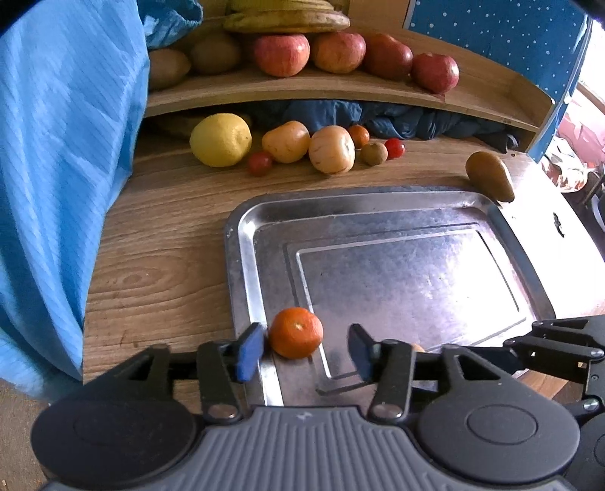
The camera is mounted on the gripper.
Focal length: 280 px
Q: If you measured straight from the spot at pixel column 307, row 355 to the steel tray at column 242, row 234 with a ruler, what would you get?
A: 101 millimetres.
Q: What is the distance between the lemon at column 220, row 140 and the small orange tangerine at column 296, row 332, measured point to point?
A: 178 millimetres.
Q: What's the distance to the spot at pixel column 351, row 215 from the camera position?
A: 240 millimetres.
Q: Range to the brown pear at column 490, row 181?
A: 267 millimetres.
